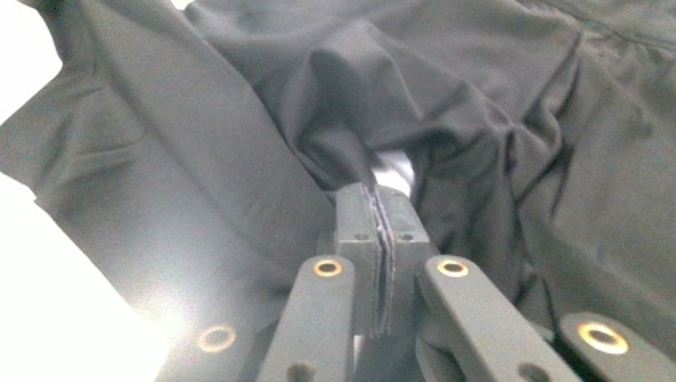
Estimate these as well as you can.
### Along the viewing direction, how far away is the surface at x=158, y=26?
Approximately 158 mm.

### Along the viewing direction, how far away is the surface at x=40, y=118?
Approximately 146 mm.

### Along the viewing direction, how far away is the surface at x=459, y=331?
Approximately 55 mm.

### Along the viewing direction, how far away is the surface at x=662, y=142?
Approximately 157 mm.

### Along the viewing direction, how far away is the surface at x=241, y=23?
Approximately 181 mm.

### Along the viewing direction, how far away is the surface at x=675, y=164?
Approximately 151 mm.

